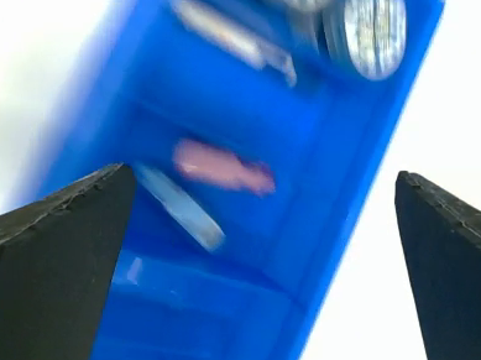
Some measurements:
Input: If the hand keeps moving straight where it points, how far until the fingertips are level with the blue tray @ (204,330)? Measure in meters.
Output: 0.037
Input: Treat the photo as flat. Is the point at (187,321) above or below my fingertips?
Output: below
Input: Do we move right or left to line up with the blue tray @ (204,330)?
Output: left
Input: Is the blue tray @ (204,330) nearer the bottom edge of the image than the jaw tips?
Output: yes
